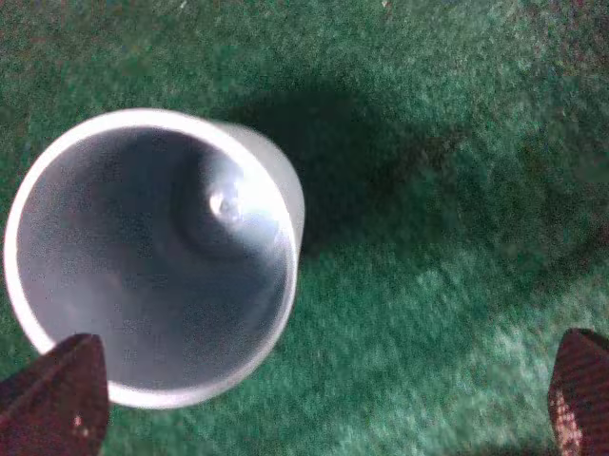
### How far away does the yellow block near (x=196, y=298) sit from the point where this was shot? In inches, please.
no yellow block in this image

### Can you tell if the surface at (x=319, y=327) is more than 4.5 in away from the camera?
yes

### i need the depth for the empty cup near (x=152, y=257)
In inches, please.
8.7 in

